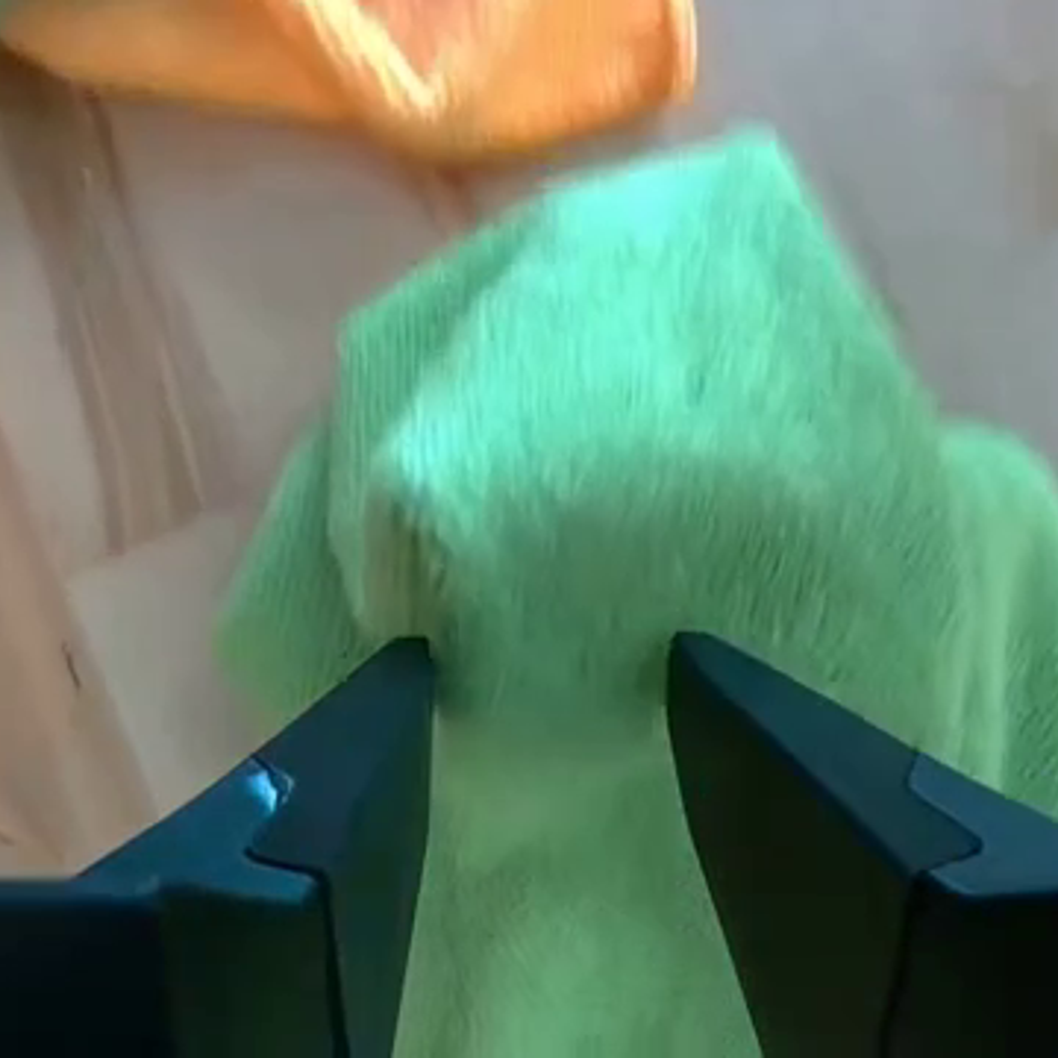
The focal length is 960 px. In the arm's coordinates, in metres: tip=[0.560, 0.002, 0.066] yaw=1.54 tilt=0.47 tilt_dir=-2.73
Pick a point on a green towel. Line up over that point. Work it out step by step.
Green towel: pixel (724, 501)
Where the gripper would land: (573, 685)
Gap right in the image: about 0.016 m
Gap up in the image: about 0.021 m
Image right, in the arm's axes = (cos(yaw), sin(yaw)) = (cos(1.54), sin(1.54)) = (0.031, 1.000)
Image up, in the arm's axes = (-sin(yaw), cos(yaw)) = (-1.000, 0.031)
Move = gap right * image right + gap up * image up = 0.016 * (0.031, 1.000) + 0.021 * (-1.000, 0.031) = (-0.021, 0.017) m
New position = tip + move = (0.560, 0.002) + (-0.021, 0.017) = (0.539, 0.019) m
Length of the move = sqrt((-0.021)^2 + 0.017^2) = 0.027 m
Lined up to begin with (within 0.02 m)? 0.027 >= 0.02, so no
